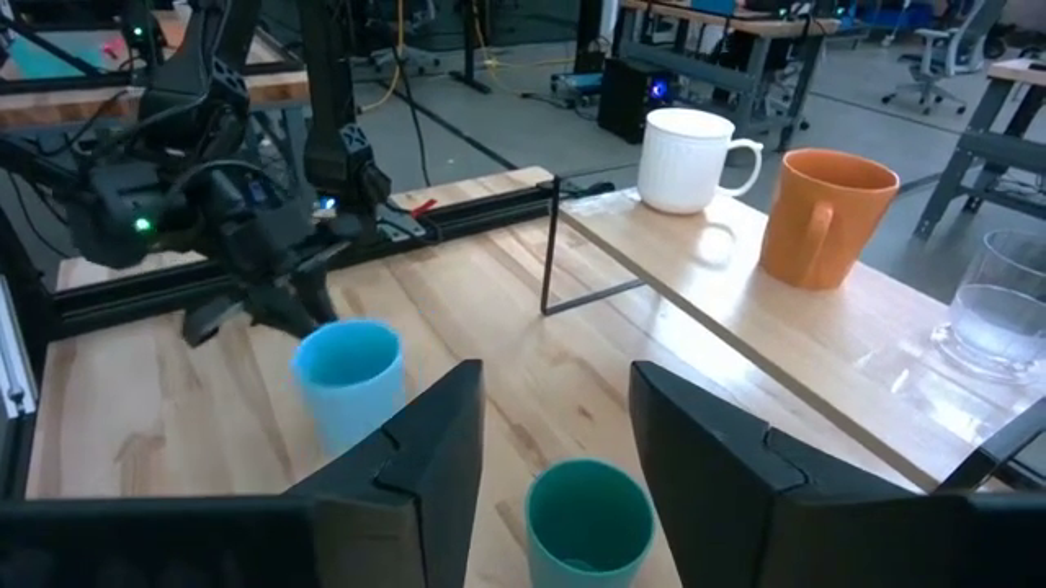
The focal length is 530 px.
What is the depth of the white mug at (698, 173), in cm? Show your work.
True size ≈ 10.1 cm
Edge pixels: (694, 213), (706, 114)
Apparent size = √((706 - 694)² + (213 - 114)²) = 100 px
Distance from the camera = focal length · true size / apparent size = 530 · 10.1 / 100 = 53.5 cm
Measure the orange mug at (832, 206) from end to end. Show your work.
True size ≈ 12.2 cm
Edge pixels: (811, 288), (846, 154)
Apparent size = √((846 - 811)² + (288 - 154)²) = 138 px
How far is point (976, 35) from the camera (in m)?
3.67
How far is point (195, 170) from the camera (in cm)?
42.1
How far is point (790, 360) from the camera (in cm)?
37.4
